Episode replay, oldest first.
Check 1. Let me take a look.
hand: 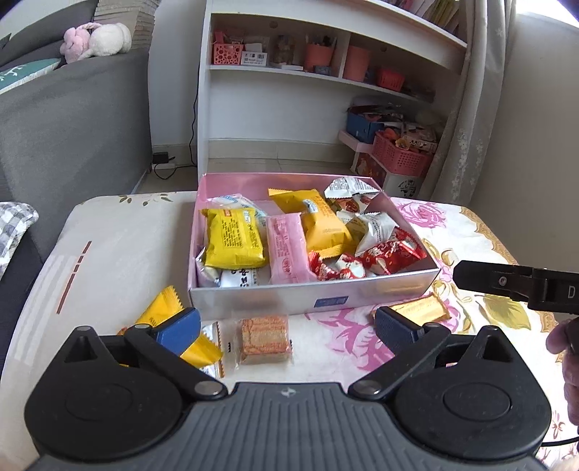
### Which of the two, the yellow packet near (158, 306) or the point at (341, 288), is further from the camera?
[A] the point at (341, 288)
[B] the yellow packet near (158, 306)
A

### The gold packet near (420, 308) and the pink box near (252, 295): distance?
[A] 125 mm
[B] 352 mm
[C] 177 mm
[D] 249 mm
C

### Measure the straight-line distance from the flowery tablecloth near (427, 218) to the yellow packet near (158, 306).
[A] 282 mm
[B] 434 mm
B

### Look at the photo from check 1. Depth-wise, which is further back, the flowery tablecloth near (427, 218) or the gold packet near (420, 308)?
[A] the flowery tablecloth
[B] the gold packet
A

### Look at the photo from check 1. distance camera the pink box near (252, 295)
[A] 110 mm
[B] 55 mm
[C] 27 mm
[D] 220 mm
D

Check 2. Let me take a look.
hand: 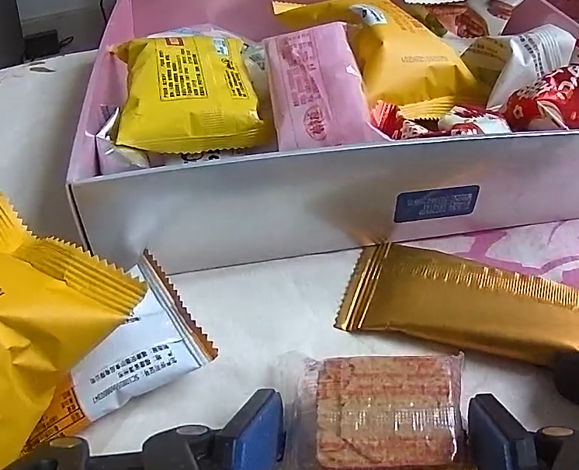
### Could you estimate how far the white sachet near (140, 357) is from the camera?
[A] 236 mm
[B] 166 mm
B

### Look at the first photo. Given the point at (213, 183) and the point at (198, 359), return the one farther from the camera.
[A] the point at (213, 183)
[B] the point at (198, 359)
A

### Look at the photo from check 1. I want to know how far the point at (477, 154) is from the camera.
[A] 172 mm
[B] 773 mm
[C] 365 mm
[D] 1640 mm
B

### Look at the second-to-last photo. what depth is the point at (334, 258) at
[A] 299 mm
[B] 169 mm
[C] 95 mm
A

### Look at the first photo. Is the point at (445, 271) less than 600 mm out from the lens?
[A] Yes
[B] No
A

